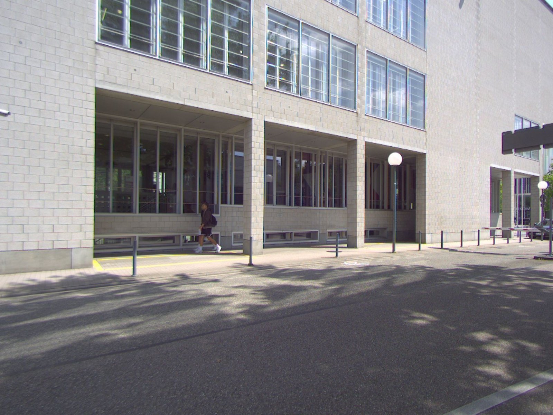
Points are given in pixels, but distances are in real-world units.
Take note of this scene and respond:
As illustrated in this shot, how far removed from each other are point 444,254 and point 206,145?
13.5 meters

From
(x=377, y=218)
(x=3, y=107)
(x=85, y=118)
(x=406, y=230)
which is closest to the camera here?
(x=3, y=107)

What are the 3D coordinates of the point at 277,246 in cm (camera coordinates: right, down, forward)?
(6, 147, 1347)

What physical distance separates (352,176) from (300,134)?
9.88 feet

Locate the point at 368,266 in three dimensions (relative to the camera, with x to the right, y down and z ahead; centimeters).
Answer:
(250, 153, 911)

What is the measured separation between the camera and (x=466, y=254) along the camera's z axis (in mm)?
11887

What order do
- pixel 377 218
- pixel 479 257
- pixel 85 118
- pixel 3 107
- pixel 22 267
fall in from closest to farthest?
pixel 3 107, pixel 22 267, pixel 85 118, pixel 479 257, pixel 377 218

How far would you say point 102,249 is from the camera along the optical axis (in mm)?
11935

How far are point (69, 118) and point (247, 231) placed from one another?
20.2 ft

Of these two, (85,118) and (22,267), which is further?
(85,118)

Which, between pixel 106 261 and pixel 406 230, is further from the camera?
pixel 406 230

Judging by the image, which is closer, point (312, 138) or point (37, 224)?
point (37, 224)

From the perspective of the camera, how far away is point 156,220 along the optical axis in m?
13.0

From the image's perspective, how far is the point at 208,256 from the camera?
1053 cm

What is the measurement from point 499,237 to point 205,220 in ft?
60.1

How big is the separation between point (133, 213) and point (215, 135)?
465 centimetres

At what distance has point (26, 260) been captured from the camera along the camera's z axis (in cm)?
877

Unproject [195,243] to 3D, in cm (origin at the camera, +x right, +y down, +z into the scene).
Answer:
(-311, 134, 1341)

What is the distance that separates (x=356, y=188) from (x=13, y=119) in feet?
39.6

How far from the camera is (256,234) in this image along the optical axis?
487 inches

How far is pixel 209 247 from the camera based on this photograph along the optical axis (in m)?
12.9

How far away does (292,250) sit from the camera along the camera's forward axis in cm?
1220

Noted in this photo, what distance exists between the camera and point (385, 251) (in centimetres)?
1280
